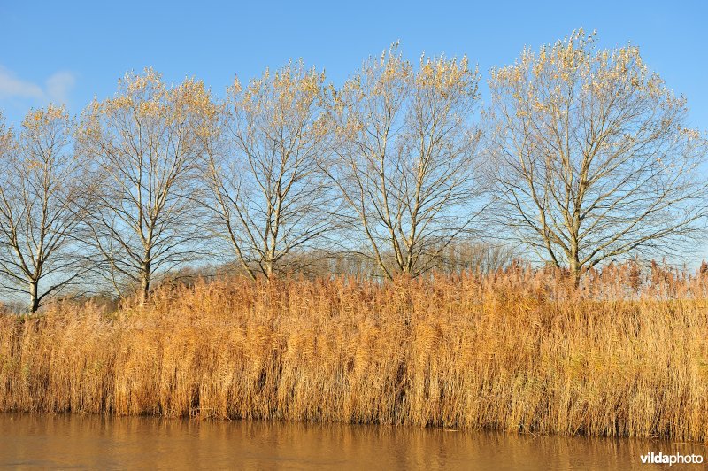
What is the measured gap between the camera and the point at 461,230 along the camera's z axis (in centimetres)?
2516

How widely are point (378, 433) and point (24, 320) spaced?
27.9ft

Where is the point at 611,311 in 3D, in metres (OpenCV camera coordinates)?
(3.85, 1.13, 9.48)

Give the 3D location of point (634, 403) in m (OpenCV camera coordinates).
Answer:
(3.71, 2.22, 8.39)

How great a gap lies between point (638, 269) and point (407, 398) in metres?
4.22

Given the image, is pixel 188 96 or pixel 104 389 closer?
pixel 104 389

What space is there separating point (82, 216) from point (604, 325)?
23.4 metres

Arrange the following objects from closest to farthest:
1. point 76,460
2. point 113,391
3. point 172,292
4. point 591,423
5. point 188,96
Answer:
1. point 76,460
2. point 591,423
3. point 113,391
4. point 172,292
5. point 188,96

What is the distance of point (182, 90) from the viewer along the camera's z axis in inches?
1049

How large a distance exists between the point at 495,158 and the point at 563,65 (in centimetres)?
409

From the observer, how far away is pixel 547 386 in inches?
347

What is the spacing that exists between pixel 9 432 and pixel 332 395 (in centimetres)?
448

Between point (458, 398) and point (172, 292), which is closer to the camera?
point (458, 398)

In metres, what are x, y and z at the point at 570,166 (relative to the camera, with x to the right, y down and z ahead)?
(7.86, -2.49, 23.08)

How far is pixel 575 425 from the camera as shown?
28.1 feet

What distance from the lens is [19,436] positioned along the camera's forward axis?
844cm

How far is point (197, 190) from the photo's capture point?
26.4 meters

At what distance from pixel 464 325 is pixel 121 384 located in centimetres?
551

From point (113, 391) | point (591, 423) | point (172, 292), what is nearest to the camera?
point (591, 423)

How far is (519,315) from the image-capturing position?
31.6 feet

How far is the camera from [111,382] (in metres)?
10.5

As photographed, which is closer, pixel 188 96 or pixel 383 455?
pixel 383 455

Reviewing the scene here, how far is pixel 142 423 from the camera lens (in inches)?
369
